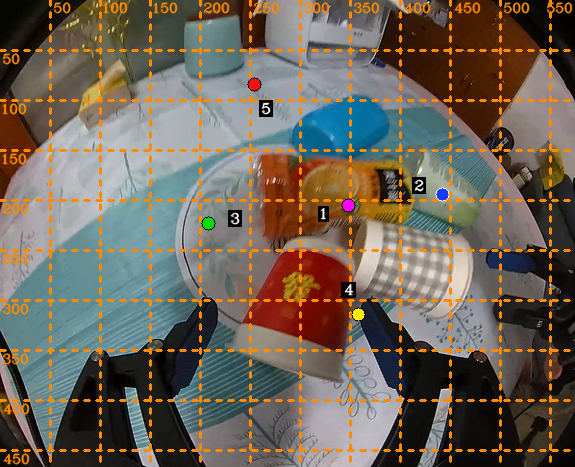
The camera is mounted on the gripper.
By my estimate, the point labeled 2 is 0.171 metres from the camera.
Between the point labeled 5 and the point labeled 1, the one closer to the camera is the point labeled 1.
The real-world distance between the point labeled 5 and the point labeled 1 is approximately 0.297 metres.
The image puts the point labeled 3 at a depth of 0.184 metres.
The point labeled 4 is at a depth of 0.166 metres.
